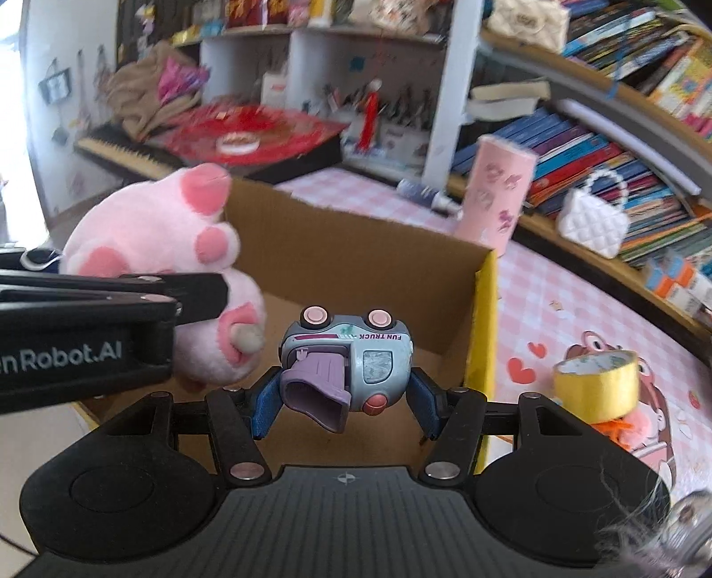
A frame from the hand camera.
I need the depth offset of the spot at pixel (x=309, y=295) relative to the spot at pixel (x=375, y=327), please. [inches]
7.5
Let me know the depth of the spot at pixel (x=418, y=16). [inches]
16.6
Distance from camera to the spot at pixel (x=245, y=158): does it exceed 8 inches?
Yep
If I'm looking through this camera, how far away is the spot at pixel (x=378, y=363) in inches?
4.9
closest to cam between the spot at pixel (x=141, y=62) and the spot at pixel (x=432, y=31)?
spot at pixel (x=432, y=31)
